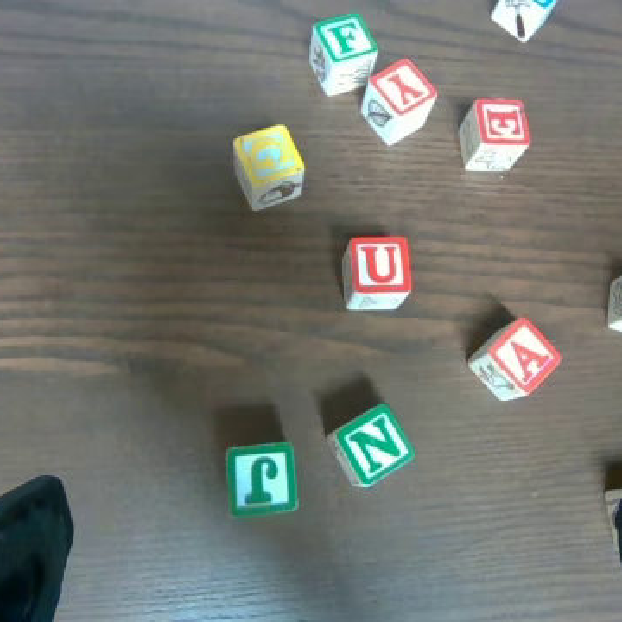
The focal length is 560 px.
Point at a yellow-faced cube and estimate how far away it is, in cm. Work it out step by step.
Position in the image: (268, 156)
Edge pixels: (257, 131), (281, 203)
Size in pixels = √((281 - 257)² + (203 - 131)²) = 76 px
Real size ≈ 4.0 cm
Distance from the camera = focal length · real size / size in pixels = 560 · 4.0 / 76 = 29.5 cm
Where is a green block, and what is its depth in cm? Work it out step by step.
Position in the image: (260, 463)
Edge pixels: (258, 446), (266, 513)
Size in pixels = √((266 - 258)² + (513 - 446)²) = 67 px
Real size ≈ 2.9 cm
Distance from the camera = focal length · real size / size in pixels = 560 · 2.9 / 67 = 24.2 cm
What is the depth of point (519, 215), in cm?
34.3
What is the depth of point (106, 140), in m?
0.32
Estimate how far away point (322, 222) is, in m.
0.32
